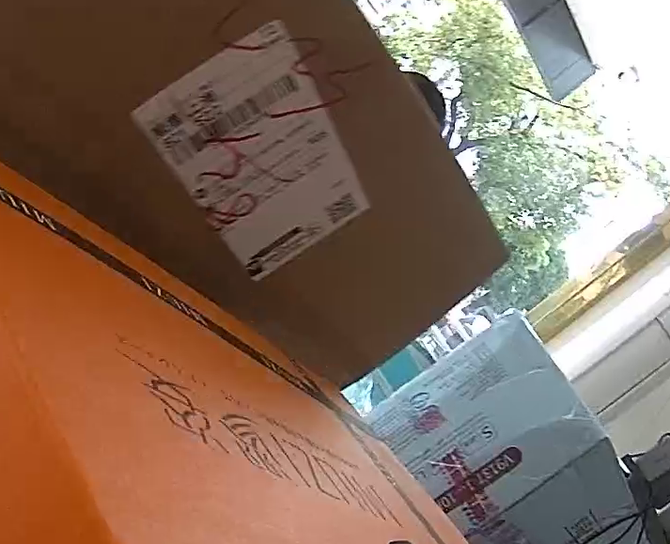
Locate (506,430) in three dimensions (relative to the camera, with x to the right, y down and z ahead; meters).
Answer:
(0.167, 0.146, 0.640)

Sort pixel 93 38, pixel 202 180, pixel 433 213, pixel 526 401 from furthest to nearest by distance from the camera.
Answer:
pixel 526 401
pixel 433 213
pixel 202 180
pixel 93 38

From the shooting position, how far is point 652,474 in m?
0.844

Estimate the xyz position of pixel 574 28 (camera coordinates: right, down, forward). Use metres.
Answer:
(1.467, -1.496, 3.848)

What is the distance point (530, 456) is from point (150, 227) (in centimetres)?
44.7

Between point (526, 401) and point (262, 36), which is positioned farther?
point (526, 401)

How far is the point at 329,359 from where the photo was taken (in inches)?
17.66

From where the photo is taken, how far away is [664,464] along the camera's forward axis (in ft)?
2.769

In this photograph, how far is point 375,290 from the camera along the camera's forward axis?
1.393ft

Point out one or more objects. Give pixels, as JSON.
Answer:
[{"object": "orange box lid", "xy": [127, 458]}]

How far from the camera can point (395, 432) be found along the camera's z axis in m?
0.703

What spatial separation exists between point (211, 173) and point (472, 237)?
185mm

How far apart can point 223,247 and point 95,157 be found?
88 millimetres

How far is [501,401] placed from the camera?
0.659 m

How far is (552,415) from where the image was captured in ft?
2.051

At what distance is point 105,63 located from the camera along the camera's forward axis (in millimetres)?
261

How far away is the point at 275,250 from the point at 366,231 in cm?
5.4

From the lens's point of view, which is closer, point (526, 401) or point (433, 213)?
point (433, 213)
